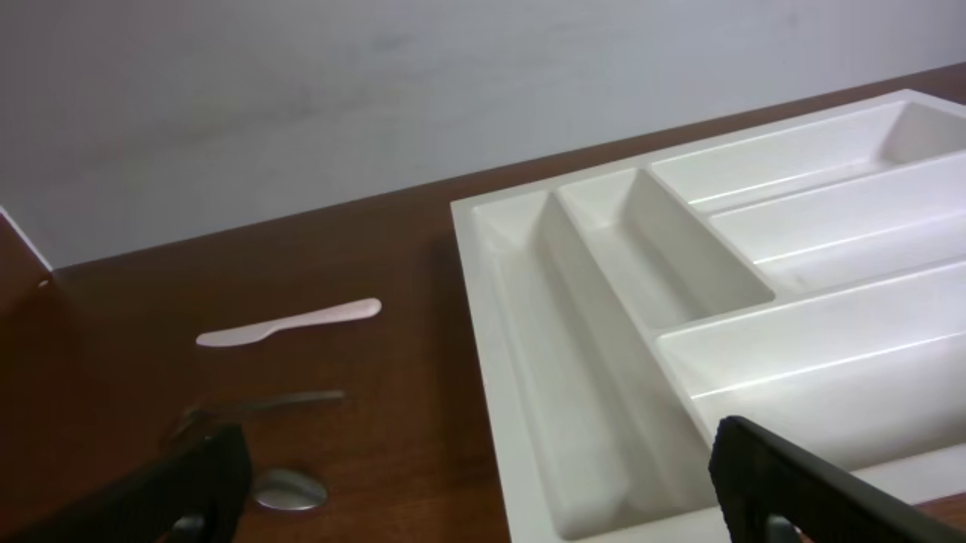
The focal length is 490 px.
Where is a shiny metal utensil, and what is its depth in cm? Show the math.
Position in the image: (287, 490)
Endpoints: (289, 471), (289, 510)
Span in the image = 510 − 471 = 39 px
True span ≈ 2.1 cm
Depth = focal length × true span / span in the image = 490 × 2.1 / 39 = 26.4 cm
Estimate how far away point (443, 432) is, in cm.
30.1
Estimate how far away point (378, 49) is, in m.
0.528
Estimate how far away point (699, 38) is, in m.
0.550
